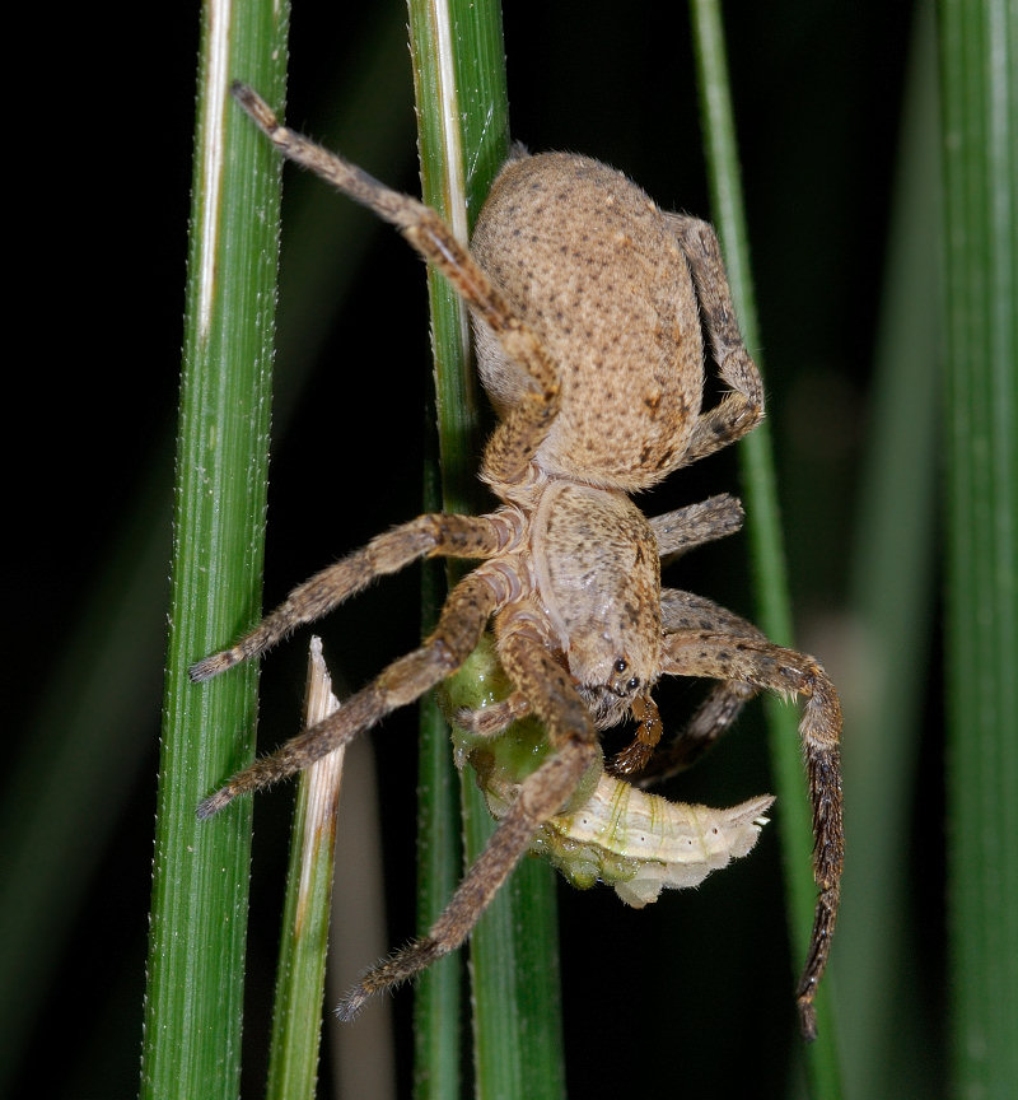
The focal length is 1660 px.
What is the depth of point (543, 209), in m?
0.06
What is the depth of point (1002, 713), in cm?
6.0
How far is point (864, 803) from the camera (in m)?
0.08
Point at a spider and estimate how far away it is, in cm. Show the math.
Pixel: (566, 511)
Opposite edges: (554, 154), (808, 1033)
Span in pixels = √((808 − 554)² + (1033 − 154)²) = 915 px
Actual span ≈ 3.6 cm
Distance = focal length × actual span ÷ span in pixels = 1660 × 3.6 ÷ 915 = 6.5 cm
